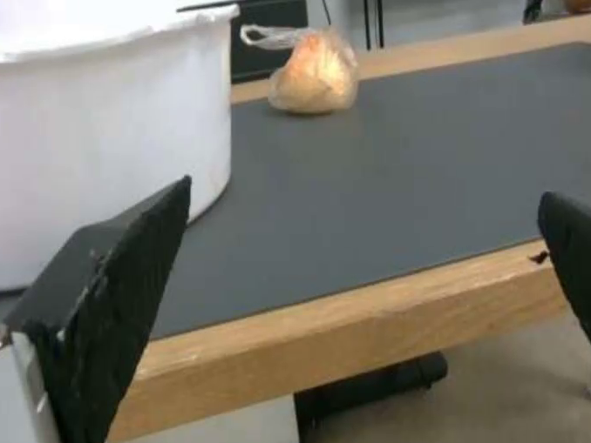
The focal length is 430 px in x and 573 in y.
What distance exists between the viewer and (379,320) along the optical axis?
0.602 ft

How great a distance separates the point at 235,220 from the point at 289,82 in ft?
0.64

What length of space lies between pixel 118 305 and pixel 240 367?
9.9 centimetres

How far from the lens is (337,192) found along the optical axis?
0.911 feet

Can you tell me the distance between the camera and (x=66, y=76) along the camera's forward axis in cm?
19.2

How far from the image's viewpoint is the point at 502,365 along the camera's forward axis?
1251mm

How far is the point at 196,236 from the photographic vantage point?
25.9 centimetres

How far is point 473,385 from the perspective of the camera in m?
1.21

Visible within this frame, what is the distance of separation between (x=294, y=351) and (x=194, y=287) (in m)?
0.06

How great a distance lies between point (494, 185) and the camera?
9.98 inches

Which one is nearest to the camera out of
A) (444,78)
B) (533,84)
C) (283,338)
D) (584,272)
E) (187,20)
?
(584,272)

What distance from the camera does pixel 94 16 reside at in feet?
2.42

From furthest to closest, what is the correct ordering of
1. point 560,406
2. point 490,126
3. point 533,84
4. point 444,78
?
point 560,406, point 444,78, point 533,84, point 490,126

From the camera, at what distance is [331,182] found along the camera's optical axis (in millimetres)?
295

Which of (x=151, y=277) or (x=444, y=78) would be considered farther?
(x=444, y=78)

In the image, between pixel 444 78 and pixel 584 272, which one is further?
pixel 444 78

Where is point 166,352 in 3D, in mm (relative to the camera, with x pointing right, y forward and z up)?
(-53, 183, -41)

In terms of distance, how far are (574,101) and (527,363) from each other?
107.4cm

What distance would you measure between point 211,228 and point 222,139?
0.05 meters

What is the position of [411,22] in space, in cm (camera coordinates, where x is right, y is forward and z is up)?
(87.4, 306.4, 112.3)

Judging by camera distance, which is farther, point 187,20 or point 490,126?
point 490,126

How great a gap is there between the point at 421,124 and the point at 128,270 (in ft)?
1.04

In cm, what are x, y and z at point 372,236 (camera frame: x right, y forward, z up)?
(4.2, 22.9, -0.6)
